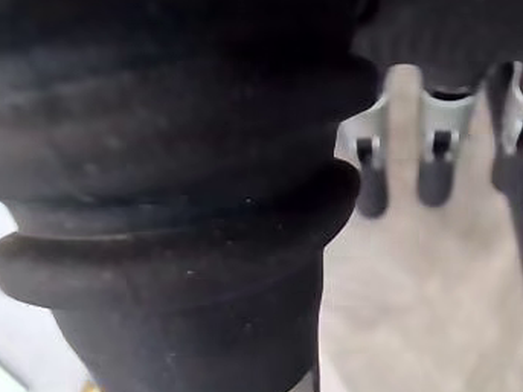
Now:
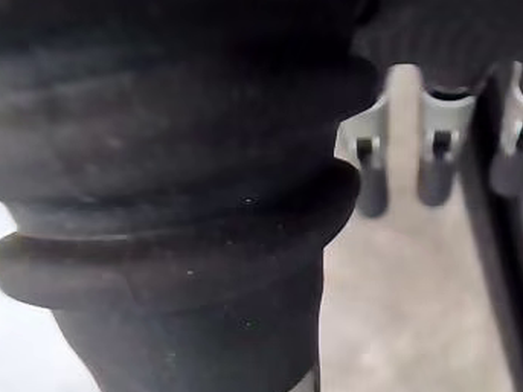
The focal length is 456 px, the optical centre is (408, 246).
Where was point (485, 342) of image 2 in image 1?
[511, 288]
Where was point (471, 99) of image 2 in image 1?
on the gripper
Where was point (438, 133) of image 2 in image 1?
on the gripper
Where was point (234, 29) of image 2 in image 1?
on the gripper
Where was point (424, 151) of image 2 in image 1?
on the gripper
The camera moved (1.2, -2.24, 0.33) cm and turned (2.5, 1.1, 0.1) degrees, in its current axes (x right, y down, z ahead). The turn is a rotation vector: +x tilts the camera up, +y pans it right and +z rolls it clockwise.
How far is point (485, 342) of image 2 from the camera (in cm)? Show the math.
Same point in image 1: (511, 288)
Lens distortion: small
Corrected for the turn = (511, 288) rotated by (-2.5, -1.1, -0.1) degrees = (502, 308)
Parallax in y = 308 - 342 = -34 px
Pixels from centre = 308 - 246 = 62 px
Depth = (focal length * move down - pixels from centre * move ahead) / parallax = (456 * (-2.24) - 62 * 0.33) / (-34) = (-1021.44 - 20.46) / (-34) = -1041.9 / (-34) = 30.6 cm
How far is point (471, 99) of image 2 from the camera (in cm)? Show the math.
Same point in image 1: it moves with the camera, so can't triangulate
Depth by eye ≈ 12.7 cm
